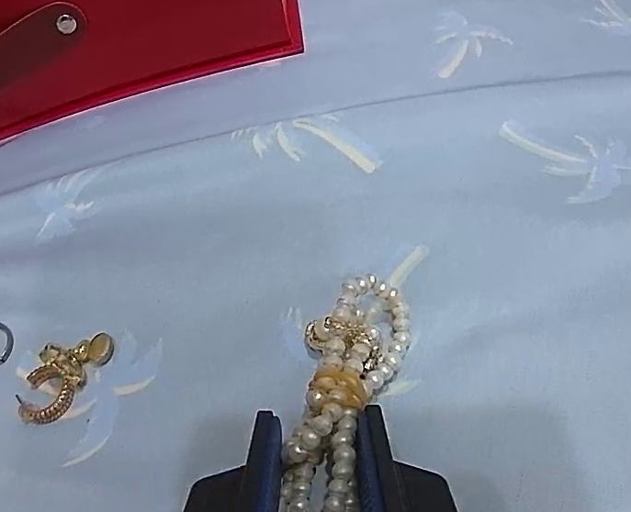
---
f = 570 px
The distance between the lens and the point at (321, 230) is 17.2 cm.
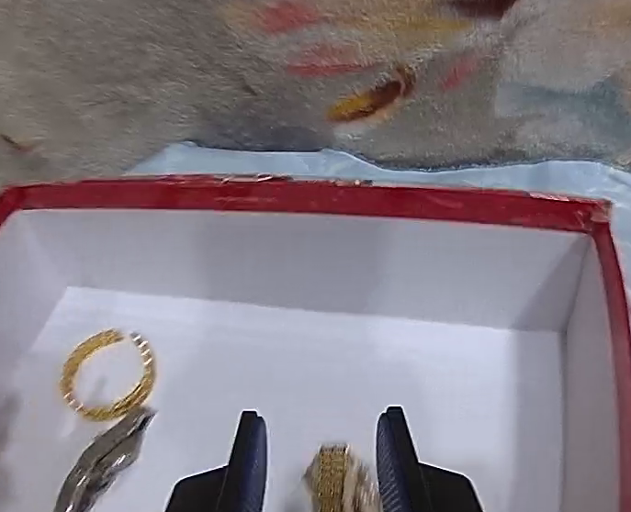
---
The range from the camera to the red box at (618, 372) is 17.1 cm.
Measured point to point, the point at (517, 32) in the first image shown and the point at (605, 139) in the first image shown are 8.2 cm apart.
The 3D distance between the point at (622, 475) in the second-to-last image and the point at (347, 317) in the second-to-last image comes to 7.9 cm.
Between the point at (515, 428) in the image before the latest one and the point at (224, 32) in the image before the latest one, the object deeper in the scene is the point at (224, 32) in the image before the latest one.
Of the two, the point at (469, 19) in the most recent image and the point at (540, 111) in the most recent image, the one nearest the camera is the point at (469, 19) in the most recent image.
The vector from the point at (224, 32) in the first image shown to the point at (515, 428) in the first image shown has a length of 20.4 cm.
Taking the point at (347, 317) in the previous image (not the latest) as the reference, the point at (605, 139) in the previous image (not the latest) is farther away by 3.1 cm.
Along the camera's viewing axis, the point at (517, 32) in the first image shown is 23.3 cm out.
